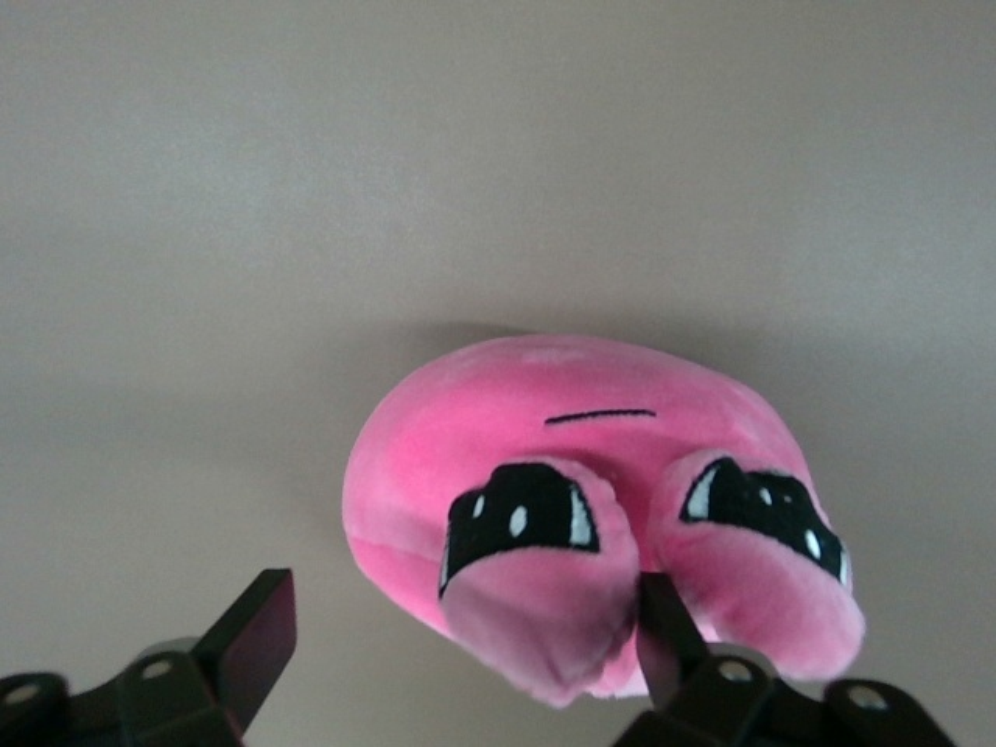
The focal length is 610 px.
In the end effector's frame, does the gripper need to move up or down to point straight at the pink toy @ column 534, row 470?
The gripper should go up.
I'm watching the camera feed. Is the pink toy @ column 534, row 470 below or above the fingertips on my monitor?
The pink toy @ column 534, row 470 appears above the fingertips in the photo.
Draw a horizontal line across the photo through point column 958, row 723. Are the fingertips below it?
No.
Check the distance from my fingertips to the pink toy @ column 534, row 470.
Close to 4 cm.
